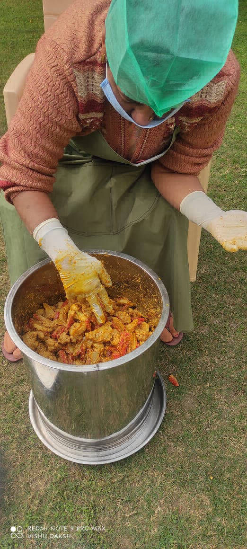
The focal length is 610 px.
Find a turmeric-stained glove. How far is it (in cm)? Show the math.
Location: (75, 266)
Opposite edges: (42, 222), (110, 312)
Size in the image = sqrt((110 - 42)**2 + (312 - 222)**2) = 113 px
Actual size ~ 21.1 cm
Distance from the camera = focal length * actual size / size in the image = 610 * 21.1 / 113 = 113.9 cm
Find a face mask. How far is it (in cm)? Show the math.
Location: (124, 114)
Opposite edges: (100, 86), (166, 119)
Size in the image = sqrt((166 - 100)**2 + (119 - 86)**2) = 74 px
Actual size ~ 12.6 cm
Distance from the camera = focal length * actual size / size in the image = 610 * 12.6 / 74 = 103.9 cm
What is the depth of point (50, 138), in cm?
111.7
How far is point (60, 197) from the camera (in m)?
1.266
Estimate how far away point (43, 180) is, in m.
1.154
